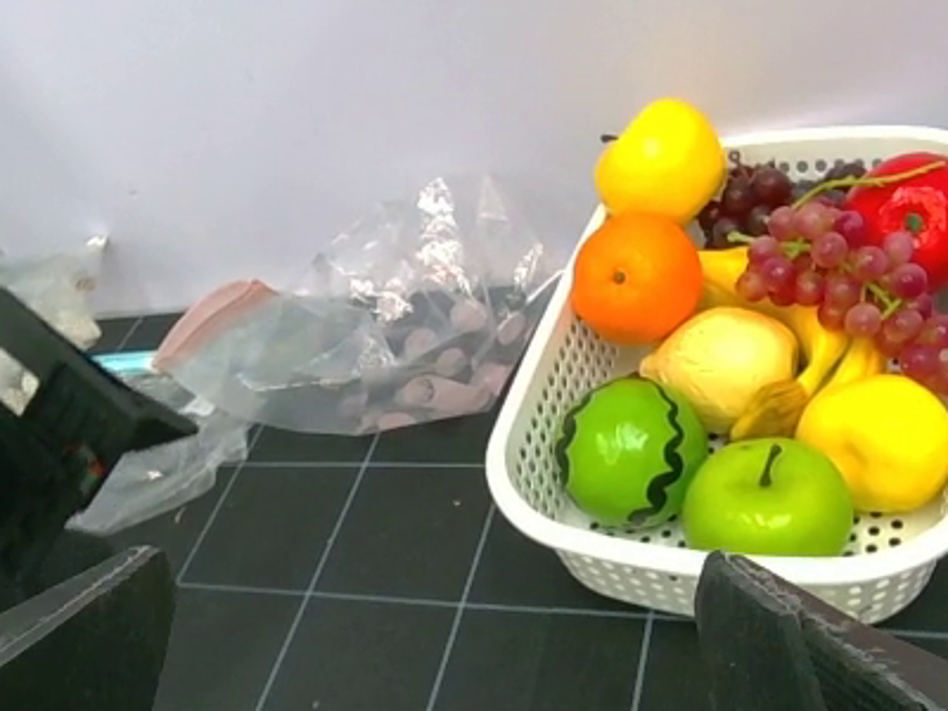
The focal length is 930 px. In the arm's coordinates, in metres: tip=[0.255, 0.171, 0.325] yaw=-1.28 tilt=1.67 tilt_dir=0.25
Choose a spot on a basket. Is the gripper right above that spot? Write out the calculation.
Basket: pixel (645, 567)
Spot straight below the gripper: below the image
Gap right in the image ≈ 0.021 m
Gap up in the image ≈ 0.175 m
Image right, in the arm's axes = (cos(yaw), sin(yaw)) = (cos(-1.28), sin(-1.28)) = (0.287, -0.958)
Image up, in the arm's axes = (-sin(yaw), cos(yaw)) = (0.958, 0.287)
Move = gap right × image right + gap up × image up = 0.021 × (0.287, -0.958) + 0.175 × (0.958, 0.287) = (0.174, 0.030) m
New position = tip + move = (0.255, 0.171) + (0.174, 0.030) = (0.429, 0.201) m
Distance to move = √(0.174² + 0.030²) = 0.177 m
Lined up (within 0.02 m)? 0.177 ≥ 0.02, so no
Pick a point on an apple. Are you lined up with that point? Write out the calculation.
Apple: pixel (766, 496)
Spot straight below the gripper: below the image
Gap right in the image ≈ 0.082 m
Gap up in the image ≈ 0.210 m
Image right, in the arm's axes = (cos(yaw), sin(yaw)) = (cos(-1.28), sin(-1.28)) = (0.287, -0.958)
Image up, in the arm's axes = (-sin(yaw), cos(yaw)) = (0.958, 0.287)
Move = gap right × image right + gap up × image up = 0.082 × (0.287, -0.958) + 0.210 × (0.958, 0.287) = (0.225, -0.018) m
New position = tip + move = (0.255, 0.171) + (0.225, -0.018) = (0.480, 0.153) m
Distance to move = √(0.225² + (-0.018)²) = 0.226 m
Lined up (within 0.02 m)? 0.226 ≥ 0.02, so no
